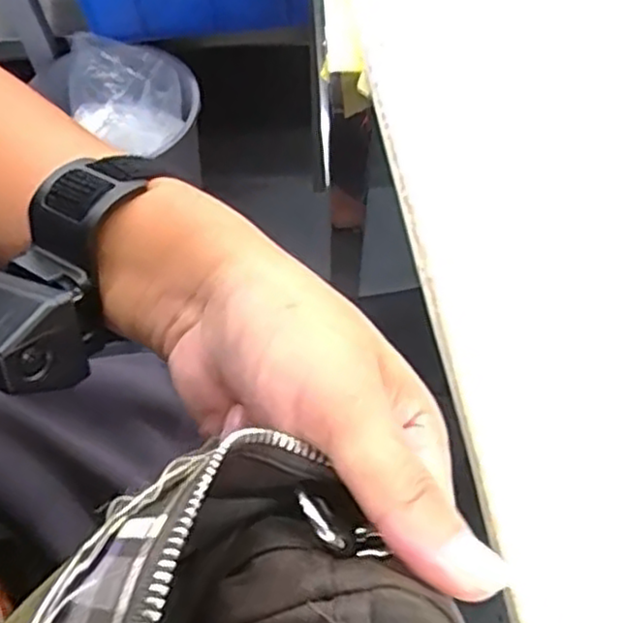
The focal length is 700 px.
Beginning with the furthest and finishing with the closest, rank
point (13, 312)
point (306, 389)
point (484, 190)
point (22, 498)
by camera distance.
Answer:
point (484, 190), point (22, 498), point (13, 312), point (306, 389)

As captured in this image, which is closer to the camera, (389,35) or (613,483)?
(389,35)

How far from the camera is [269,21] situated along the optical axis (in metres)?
1.01

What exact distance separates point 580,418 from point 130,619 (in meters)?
0.89

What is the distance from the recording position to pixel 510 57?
0.57m

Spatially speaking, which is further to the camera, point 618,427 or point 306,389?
point 618,427

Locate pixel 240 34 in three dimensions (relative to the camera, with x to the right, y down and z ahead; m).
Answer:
(-0.110, -0.430, 1.053)

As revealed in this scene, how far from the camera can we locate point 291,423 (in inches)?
7.95

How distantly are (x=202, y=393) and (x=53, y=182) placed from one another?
9.8cm

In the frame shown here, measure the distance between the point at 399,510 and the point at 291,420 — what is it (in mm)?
39

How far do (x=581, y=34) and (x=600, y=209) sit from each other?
286 millimetres

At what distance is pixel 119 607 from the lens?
15.7 cm

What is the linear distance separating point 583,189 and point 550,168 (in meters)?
0.06

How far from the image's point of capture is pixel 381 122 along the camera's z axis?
0.39 m

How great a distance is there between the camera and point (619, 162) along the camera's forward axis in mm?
711

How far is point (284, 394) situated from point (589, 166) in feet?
2.06

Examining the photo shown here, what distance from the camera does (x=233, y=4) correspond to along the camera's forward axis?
1.01m

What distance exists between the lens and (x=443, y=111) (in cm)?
70.1

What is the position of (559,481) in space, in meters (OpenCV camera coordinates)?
(0.343, 0.232, 0.967)

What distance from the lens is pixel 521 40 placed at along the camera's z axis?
1.790 feet

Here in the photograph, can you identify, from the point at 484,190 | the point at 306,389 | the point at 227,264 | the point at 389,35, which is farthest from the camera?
the point at 484,190

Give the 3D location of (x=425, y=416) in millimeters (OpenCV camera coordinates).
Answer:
(37, 33, 225)
